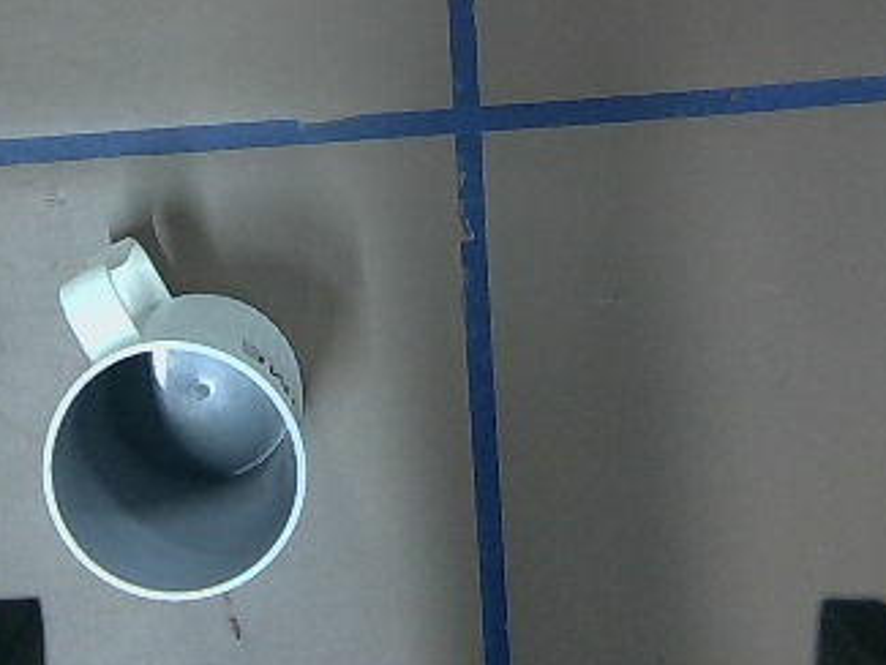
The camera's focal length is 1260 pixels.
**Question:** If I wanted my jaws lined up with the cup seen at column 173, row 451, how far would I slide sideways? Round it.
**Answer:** Left by 7cm.

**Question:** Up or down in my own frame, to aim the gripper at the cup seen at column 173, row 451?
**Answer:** Down.

